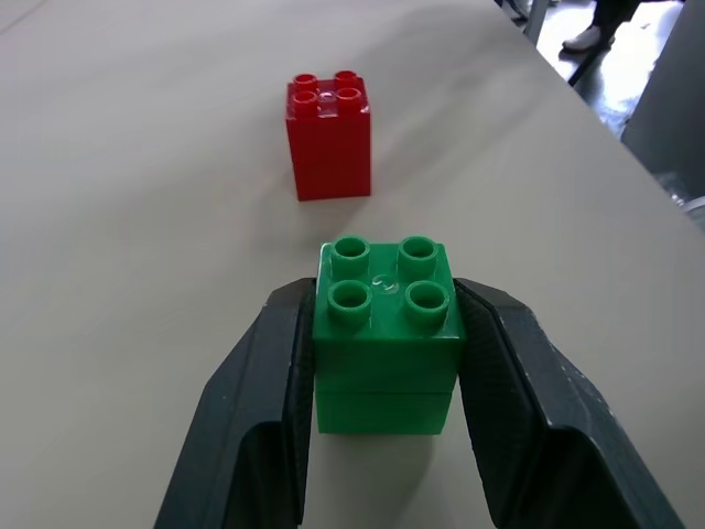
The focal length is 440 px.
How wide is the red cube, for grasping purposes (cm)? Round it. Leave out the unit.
3

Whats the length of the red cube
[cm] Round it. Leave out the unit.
5

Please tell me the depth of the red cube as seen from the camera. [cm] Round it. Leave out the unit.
17

